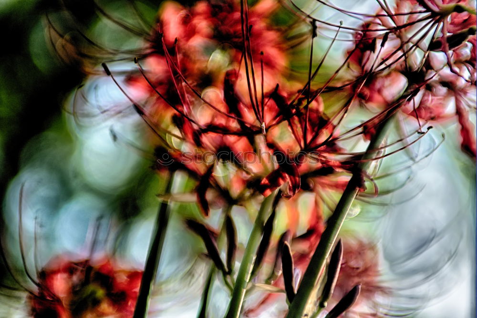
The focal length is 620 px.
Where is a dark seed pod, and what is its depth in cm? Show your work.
Pixel: (332, 274)
Edge pixels: (323, 307), (340, 240)
Span in pixels = √((340 - 323)² + (307 - 240)²) = 69 px
Actual span ≈ 3.2 cm
Distance from the camera = focal length · actual span / span in pixels = 620 · 3.2 / 69 = 28.8 cm
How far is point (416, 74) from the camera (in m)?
0.322
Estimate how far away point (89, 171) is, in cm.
34.1
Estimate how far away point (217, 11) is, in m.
0.343
